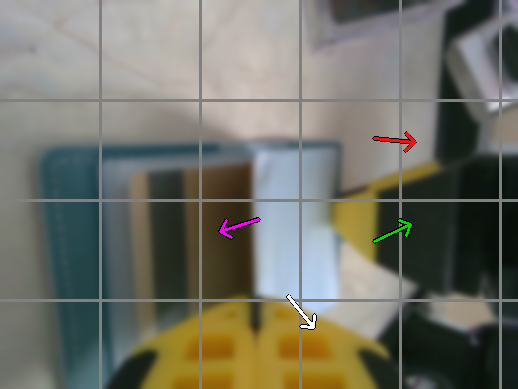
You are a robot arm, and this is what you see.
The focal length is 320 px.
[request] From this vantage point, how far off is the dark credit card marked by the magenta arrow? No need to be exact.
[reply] 11 cm
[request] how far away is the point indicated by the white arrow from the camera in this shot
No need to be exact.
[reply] 7 cm
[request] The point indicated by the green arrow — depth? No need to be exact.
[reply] 15 cm
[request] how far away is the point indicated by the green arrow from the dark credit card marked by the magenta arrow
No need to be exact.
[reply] 9 cm
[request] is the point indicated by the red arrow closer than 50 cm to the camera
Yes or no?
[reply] yes
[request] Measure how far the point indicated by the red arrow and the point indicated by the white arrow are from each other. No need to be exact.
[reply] 30 cm
